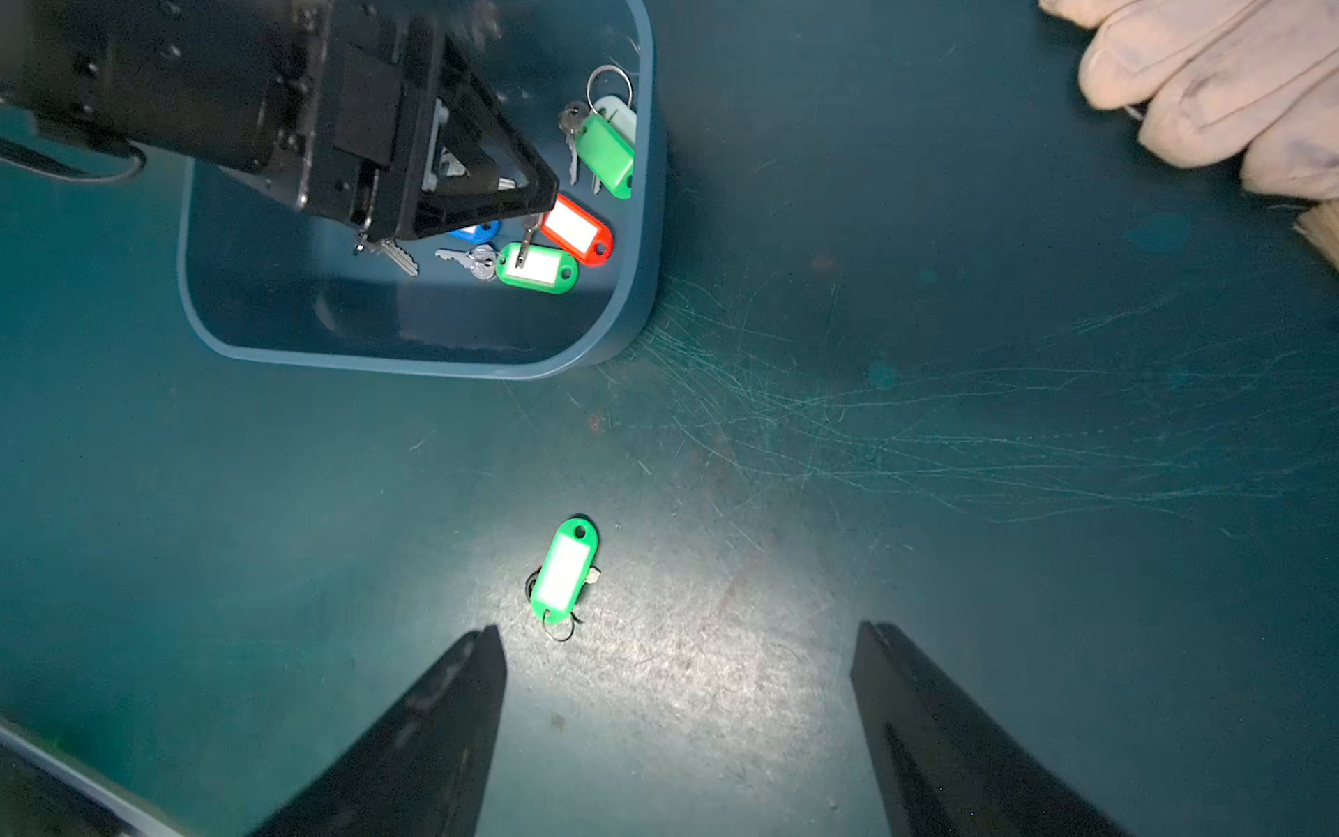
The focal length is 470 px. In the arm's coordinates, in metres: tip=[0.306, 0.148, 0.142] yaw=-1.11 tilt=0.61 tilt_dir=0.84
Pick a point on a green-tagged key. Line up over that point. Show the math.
Green-tagged key: at (551, 268)
Where the gripper would land: (748, 545)
Error right in the picture ~ -0.104 m
Error up in the picture ~ 0.132 m
Picture right, in the arm's axes = (cos(yaw), sin(yaw)) = (cos(-1.11), sin(-1.11)) = (0.445, -0.896)
Picture up, in the arm's axes = (-sin(yaw), cos(yaw)) = (0.896, 0.445)
Move = error right * picture right + error up * picture up = -0.104 * (0.445, -0.896) + 0.132 * (0.896, 0.445) = (0.072, 0.152) m
New position = tip + move = (0.306, 0.148) + (0.072, 0.152) = (0.378, 0.300) m
Distance to move = sqrt(0.072**2 + 0.152**2) = 0.168 m
Lined up already (within 0.02 m)? 0.168 >= 0.02, so no
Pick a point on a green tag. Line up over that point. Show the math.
Green tag: at (565, 570)
Where the gripper would land: (748, 545)
Error right in the picture ~ -0.093 m
Error up in the picture ~ -0.015 m
Picture right, in the arm's axes = (cos(yaw), sin(yaw)) = (cos(-1.11), sin(-1.11)) = (0.445, -0.896)
Picture up, in the arm's axes = (-sin(yaw), cos(yaw)) = (0.896, 0.445)
Move = error right * picture right + error up * picture up = -0.093 * (0.445, -0.896) + (-0.015) * (0.896, 0.445) = (-0.055, 0.077) m
New position = tip + move = (0.306, 0.148) + (-0.055, 0.077) = (0.251, 0.225) m
Distance to move = sqrt((-0.055)**2 + 0.077**2) = 0.095 m
Lined up already (within 0.02 m)? 0.095 >= 0.02, so no
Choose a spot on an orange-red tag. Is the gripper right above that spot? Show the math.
Orange-red tag: at (579, 234)
Where the gripper would land: (748, 545)
Error right in the picture ~ -0.087 m
Error up in the picture ~ 0.148 m
Picture right, in the arm's axes = (cos(yaw), sin(yaw)) = (cos(-1.11), sin(-1.11)) = (0.445, -0.896)
Picture up, in the arm's axes = (-sin(yaw), cos(yaw)) = (0.896, 0.445)
Move = error right * picture right + error up * picture up = -0.087 * (0.445, -0.896) + 0.148 * (0.896, 0.445) = (0.094, 0.144) m
New position = tip + move = (0.306, 0.148) + (0.094, 0.144) = (0.400, 0.292) m
Distance to move = sqrt(0.094**2 + 0.144**2) = 0.172 m
Lined up (within 0.02 m)? 0.172 >= 0.02, so no
